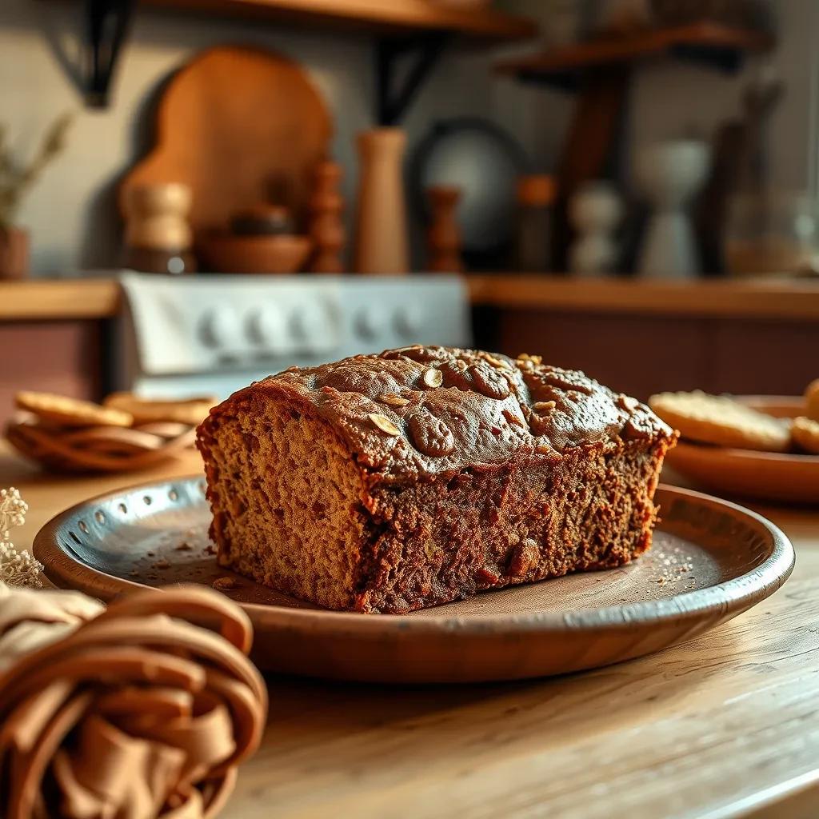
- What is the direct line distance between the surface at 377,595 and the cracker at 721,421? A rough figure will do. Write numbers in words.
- Thirty-one centimetres
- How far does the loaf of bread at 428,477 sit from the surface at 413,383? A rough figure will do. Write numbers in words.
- Six centimetres
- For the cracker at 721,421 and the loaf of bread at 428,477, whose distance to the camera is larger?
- The cracker
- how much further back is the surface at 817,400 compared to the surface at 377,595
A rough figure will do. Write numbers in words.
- Twenty-eight centimetres
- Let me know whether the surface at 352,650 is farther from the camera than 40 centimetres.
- Yep
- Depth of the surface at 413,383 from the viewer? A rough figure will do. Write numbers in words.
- Seventy-seven centimetres
